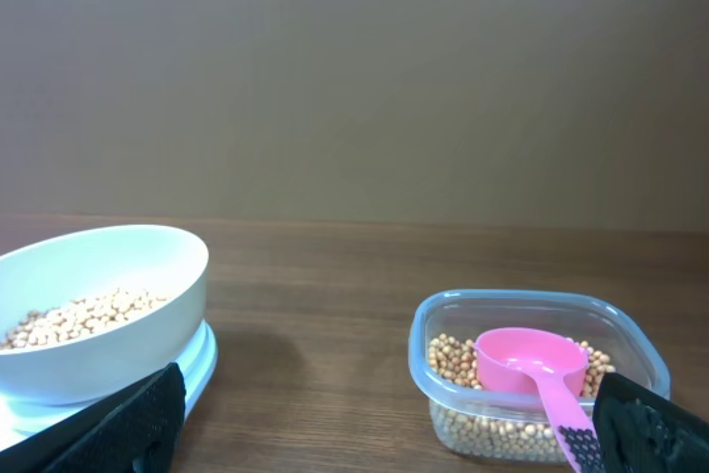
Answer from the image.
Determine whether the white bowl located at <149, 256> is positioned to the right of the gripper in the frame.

No.

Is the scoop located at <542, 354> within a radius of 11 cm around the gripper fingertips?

No.

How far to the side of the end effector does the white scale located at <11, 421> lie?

Left 24.6 cm.

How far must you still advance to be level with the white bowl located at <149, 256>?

Approx. 26.4 cm.

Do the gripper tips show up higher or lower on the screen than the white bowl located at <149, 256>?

Lower.

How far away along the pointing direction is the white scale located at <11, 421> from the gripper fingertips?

Approx. 12.4 cm.

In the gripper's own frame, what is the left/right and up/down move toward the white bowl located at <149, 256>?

Left 21.9 cm and down 10.4 cm.

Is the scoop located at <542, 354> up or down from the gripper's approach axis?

Down.

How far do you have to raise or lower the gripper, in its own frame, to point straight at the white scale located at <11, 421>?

Down 15.1 cm.

